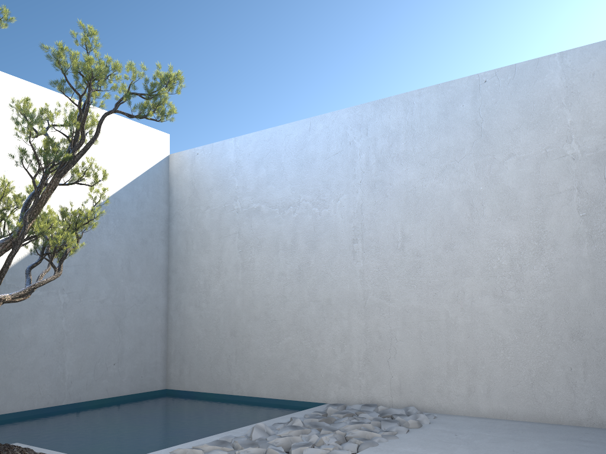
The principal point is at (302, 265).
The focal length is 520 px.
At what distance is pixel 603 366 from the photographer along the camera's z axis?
3629 millimetres

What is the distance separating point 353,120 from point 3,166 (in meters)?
3.16

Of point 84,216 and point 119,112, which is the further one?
point 84,216

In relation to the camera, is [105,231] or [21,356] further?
[105,231]

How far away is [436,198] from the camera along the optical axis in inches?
173

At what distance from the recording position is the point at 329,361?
4830 mm

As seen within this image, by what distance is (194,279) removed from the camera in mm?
5865

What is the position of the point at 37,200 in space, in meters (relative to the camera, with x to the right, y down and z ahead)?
(-1.50, -0.37, 2.97)

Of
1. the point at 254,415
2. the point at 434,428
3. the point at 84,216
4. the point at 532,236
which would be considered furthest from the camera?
the point at 254,415

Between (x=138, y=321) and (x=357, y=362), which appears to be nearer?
(x=357, y=362)

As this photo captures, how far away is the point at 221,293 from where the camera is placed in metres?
5.62

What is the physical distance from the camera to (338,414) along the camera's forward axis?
13.4 feet

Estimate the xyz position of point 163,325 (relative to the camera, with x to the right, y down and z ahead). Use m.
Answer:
(-1.60, 0.69, 6.01)

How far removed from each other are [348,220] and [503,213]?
54.2 inches

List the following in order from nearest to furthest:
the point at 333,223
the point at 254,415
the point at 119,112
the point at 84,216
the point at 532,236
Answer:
the point at 119,112 < the point at 84,216 < the point at 532,236 < the point at 254,415 < the point at 333,223

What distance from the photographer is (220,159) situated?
19.0ft

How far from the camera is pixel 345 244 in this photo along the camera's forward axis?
4.83 m

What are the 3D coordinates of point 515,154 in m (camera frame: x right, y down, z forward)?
(1.65, -0.86, 4.06)

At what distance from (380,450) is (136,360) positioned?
343 cm

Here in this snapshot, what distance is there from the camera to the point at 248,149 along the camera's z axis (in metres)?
5.57

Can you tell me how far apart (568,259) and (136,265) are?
13.9ft

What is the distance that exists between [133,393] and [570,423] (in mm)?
4165

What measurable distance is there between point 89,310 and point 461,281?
357 cm
